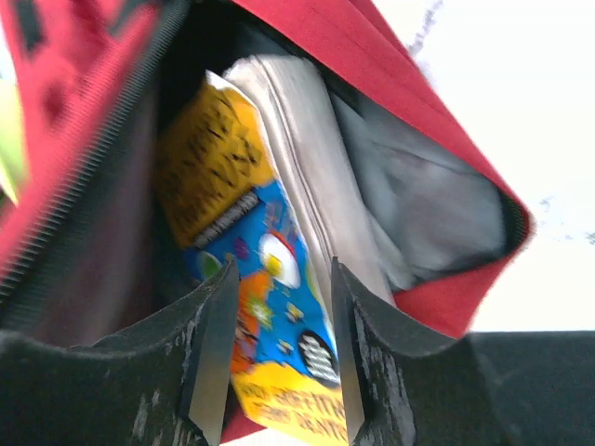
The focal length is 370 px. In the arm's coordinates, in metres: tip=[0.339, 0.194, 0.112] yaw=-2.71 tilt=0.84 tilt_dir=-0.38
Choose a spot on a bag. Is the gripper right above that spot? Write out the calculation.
Bag: pixel (135, 79)
Where the gripper would land: (307, 261)
Offset right in the picture ≈ -0.046 m
Offset up in the picture ≈ 0.075 m
Picture right, in the arm's axes = (cos(yaw), sin(yaw)) = (cos(-2.71), sin(-2.71)) = (-0.908, -0.418)
Picture up, in the arm's axes = (-sin(yaw), cos(yaw)) = (0.418, -0.908)
Move = offset right * picture right + offset up * picture up = -0.046 * (-0.908, -0.418) + 0.075 * (0.418, -0.908) = (0.073, -0.049) m
Target = tip + move = (0.339, 0.194) + (0.073, -0.049) = (0.412, 0.145) m
Length of the move = sqrt(0.073^2 + (-0.049)^2) = 0.088 m
Lined up (within 0.02 m)? 0.088 >= 0.02, so no
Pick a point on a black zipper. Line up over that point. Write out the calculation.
Black zipper: pixel (38, 267)
Where the gripper would land: (307, 261)
Offset right in the picture ≈ -0.034 m
Offset up in the picture ≈ 0.020 m
Picture right, in the arm's axes = (cos(yaw), sin(yaw)) = (cos(-2.71), sin(-2.71)) = (-0.908, -0.418)
Picture up, in the arm's axes = (-sin(yaw), cos(yaw)) = (0.418, -0.908)
Move = offset right * picture right + offset up * picture up = -0.034 * (-0.908, -0.418) + 0.020 * (0.418, -0.908) = (0.039, -0.004) m
Target = tip + move = (0.339, 0.194) + (0.039, -0.004) = (0.378, 0.190) m
Length of the move = sqrt(0.039^2 + (-0.004)^2) = 0.039 m
Already lined up (within 0.02 m)? 0.039 >= 0.02, so no
